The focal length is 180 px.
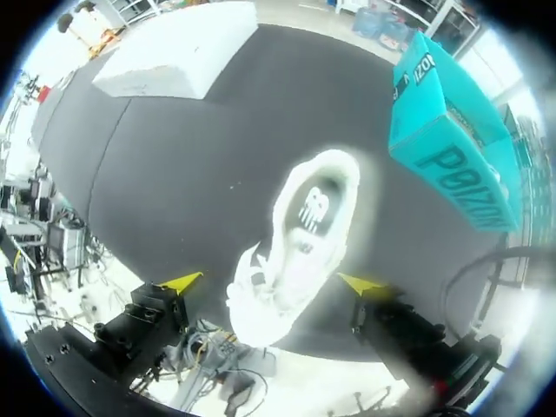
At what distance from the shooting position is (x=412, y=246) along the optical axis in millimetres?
260

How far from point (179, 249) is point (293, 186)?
21.8 cm

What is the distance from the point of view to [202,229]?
27.8 centimetres

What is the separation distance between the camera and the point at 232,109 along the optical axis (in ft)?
0.943

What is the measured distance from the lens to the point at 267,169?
278 millimetres

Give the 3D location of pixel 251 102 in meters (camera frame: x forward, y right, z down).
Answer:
(0.287, -0.037, -0.194)

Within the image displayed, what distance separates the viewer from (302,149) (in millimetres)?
278

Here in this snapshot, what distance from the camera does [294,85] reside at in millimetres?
286

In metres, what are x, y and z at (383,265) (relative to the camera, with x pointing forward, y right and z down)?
(0.261, 0.189, 0.093)

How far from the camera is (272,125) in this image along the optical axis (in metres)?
0.282

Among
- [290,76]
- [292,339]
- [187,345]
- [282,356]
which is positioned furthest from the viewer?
[282,356]

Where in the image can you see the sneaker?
[300,248]

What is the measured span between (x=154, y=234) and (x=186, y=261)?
8.2 centimetres

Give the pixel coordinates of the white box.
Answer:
(174, 52)

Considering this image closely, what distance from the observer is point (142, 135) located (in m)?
0.296

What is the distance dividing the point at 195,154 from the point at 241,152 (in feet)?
0.271

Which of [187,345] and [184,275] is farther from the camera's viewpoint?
[187,345]

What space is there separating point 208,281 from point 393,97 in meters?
0.513

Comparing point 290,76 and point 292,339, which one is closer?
point 292,339
